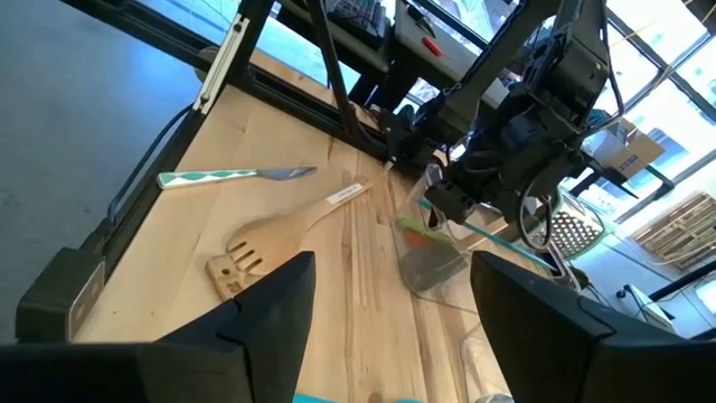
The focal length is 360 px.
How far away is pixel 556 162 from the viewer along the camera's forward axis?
0.350 m

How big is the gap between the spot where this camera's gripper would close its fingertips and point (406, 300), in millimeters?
369

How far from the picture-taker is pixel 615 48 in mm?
3508

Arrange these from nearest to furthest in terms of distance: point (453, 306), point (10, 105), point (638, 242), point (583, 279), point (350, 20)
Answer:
point (453, 306) < point (583, 279) < point (350, 20) < point (10, 105) < point (638, 242)

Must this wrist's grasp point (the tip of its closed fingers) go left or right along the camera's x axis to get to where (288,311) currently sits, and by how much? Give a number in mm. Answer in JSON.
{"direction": "left", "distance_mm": 27}

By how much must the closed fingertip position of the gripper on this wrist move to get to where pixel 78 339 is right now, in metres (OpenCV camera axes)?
(-0.207, 0.077, 0.138)

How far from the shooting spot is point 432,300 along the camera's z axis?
48.8cm

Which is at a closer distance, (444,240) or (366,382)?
(366,382)

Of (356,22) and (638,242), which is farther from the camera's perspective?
(638,242)

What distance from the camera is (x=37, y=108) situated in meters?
1.336

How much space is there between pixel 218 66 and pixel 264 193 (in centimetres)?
19.9

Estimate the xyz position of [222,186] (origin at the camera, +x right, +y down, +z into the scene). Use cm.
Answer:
(-16.4, -1.7, 41.8)

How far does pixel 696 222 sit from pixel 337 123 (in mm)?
5247

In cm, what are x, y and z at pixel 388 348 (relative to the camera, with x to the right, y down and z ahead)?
(2.6, 15.8, 39.0)

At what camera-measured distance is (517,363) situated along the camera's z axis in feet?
0.265

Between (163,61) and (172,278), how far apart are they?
81.62 inches

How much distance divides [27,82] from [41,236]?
75.2 centimetres

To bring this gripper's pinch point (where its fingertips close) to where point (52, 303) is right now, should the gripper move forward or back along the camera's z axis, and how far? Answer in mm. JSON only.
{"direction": "forward", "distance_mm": 99}

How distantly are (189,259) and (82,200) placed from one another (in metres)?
1.153

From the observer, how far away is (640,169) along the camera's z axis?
270.2 cm

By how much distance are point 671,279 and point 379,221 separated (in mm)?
5012

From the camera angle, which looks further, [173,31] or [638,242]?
[638,242]

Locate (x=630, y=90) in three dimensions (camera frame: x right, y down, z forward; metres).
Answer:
(2.746, -1.150, 3.713)

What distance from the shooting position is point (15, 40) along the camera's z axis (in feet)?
4.926

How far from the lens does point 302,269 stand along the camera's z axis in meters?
0.090

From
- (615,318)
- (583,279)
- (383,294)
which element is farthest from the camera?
(583,279)

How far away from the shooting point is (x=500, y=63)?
56.9 cm
